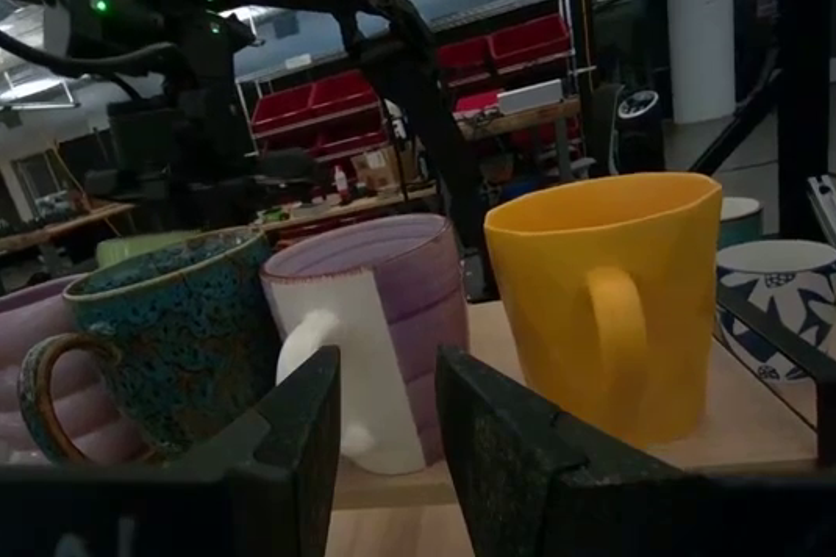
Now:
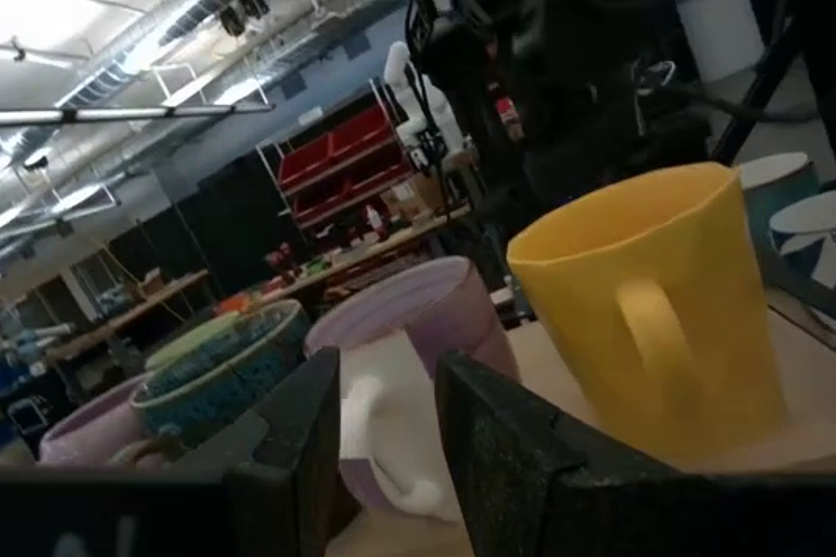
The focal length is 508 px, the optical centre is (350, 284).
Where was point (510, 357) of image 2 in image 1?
[465, 324]
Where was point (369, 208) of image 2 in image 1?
[337, 169]
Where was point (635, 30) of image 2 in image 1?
moved
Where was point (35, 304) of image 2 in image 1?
out of view
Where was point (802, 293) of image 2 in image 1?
[738, 312]
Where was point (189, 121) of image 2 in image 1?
hidden
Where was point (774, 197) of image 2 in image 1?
[724, 234]
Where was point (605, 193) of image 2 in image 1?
[590, 183]
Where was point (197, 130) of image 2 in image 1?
hidden
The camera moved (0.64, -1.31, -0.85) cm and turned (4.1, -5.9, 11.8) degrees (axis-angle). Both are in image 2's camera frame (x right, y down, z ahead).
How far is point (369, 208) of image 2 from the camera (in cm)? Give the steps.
Same point in image 1: (337, 169)
Lens distortion: small
With the camera's turn undone = (337, 169) rotated by (-4.1, 5.9, -11.8) degrees = (370, 206)
Disparity in y = 206 − 208 = -2 px, too small to triangulate
Estimated depth ≈ 354.2 cm
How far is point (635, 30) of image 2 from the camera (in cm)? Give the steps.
Same point in image 1: it moved, so can't triangulate
Estimated depth ≈ 31.3 cm
